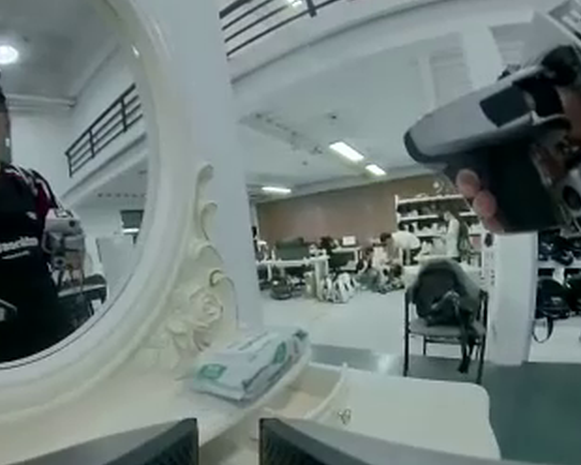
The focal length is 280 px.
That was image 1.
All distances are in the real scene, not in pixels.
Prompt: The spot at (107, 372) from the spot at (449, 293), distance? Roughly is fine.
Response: 174 cm

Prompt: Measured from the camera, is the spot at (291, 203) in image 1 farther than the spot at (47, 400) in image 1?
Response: Yep

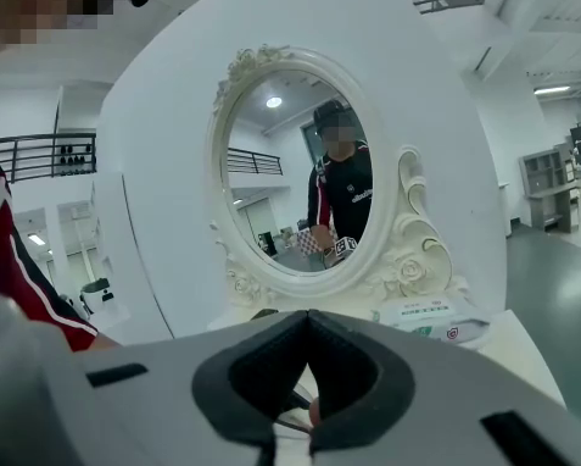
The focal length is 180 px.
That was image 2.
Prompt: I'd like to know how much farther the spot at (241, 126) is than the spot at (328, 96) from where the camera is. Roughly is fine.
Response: 16 cm

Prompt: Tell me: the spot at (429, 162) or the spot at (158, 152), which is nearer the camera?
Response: The spot at (429, 162)

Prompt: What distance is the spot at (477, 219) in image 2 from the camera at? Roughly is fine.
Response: 27 cm

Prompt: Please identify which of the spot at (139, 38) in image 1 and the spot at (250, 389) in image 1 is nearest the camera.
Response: The spot at (250, 389) in image 1

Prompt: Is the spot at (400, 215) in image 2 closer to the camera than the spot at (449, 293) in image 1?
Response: Yep

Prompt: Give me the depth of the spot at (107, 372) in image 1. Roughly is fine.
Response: 25 cm

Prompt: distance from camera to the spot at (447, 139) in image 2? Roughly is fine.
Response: 26 cm

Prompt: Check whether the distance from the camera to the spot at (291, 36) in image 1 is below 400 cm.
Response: Yep

